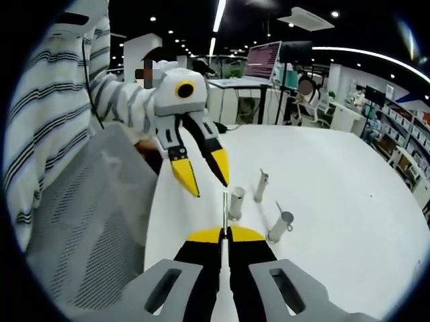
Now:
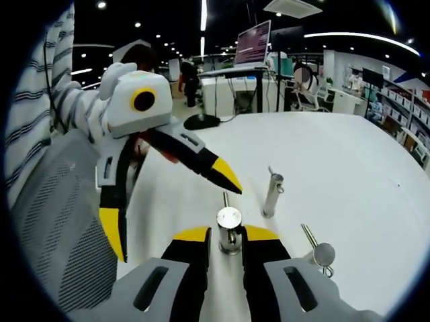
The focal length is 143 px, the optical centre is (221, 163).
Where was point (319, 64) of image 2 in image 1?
[325, 76]
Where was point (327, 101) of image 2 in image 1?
[327, 114]
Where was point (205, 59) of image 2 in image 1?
[213, 59]
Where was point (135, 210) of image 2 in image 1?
[162, 191]
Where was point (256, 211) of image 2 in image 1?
[250, 197]
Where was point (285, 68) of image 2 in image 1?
[290, 79]
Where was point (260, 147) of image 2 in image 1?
[257, 154]
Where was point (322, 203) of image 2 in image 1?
[297, 198]
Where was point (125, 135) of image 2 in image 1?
moved
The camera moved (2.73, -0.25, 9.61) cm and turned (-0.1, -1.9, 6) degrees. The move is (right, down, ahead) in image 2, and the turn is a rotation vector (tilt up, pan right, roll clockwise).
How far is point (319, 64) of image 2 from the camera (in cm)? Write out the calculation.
In image 1: (325, 76)
Lens distortion: too large to triangulate
Depth by eye ≈ 333.0 cm
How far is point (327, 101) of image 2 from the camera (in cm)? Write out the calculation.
In image 1: (327, 114)
Lens distortion: too large to triangulate
Depth by eye ≈ 244.9 cm
